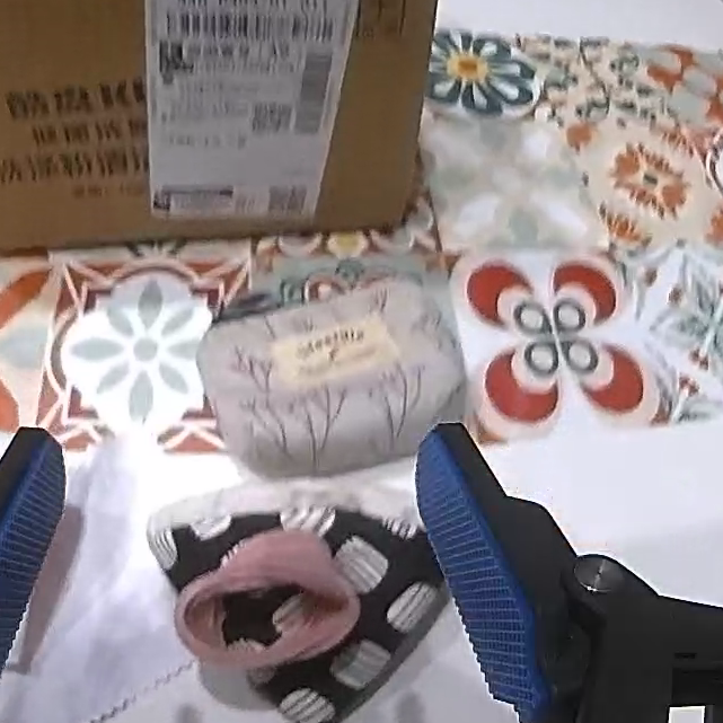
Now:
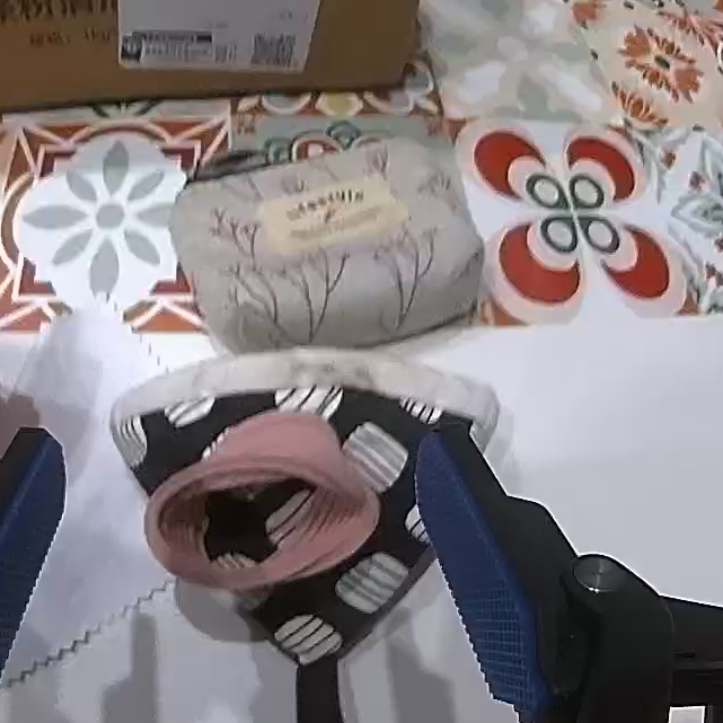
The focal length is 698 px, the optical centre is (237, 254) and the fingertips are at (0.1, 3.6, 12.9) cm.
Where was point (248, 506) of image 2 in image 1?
[257, 603]
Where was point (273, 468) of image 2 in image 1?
[277, 576]
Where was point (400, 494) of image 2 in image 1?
[383, 589]
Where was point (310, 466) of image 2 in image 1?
[307, 574]
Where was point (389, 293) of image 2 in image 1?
[380, 425]
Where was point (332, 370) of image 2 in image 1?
[326, 495]
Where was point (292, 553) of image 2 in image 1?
[293, 639]
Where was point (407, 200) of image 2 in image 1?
[401, 339]
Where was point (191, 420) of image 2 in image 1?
[212, 534]
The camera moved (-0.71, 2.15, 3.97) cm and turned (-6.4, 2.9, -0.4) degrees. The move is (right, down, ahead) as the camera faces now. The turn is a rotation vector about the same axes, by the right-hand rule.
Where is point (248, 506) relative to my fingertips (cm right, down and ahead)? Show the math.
In image 1: (257, 603)
Lens distortion: too large to triangulate
Depth ~ 16.9 cm
Right of the camera ~ 0.3 cm
Down from the camera ~ 6.4 cm
Offset = (right, down, depth) - fingertips = (0.3, 6.4, 16.9) - (0.1, 3.6, 12.9) = (0.2, 2.8, 4.0) cm
If I closed now, would that point be between the fingertips? no
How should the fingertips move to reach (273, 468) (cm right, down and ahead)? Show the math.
In image 1: (277, 576)
Lens distortion: large, but it has little effect on this depth
Corrected for the turn = (277, 576) rotated by (6.4, -2.9, 0.4) degrees = (239, 485)
Parallax in x = 239 - 273 = -34 px
Pixels from centre = 239 - 237 = 2 px
Depth = (focal length * move right - pixels from centre * move ahead) / parallax = (698 * (-0.71) - 2 * 3.97) / (-34) = (-495.58 - 7.94) / (-34) = -503.52 / (-34) = 14.8 cm
Right of the camera ~ 0.8 cm
Down from the camera ~ 4.7 cm
Offset = (right, down, depth) - fingertips = (0.8, 4.7, 14.8) - (0.1, 3.6, 12.9) = (0.7, 1.1, 1.9) cm
If I closed now, would that point be between the fingertips? no
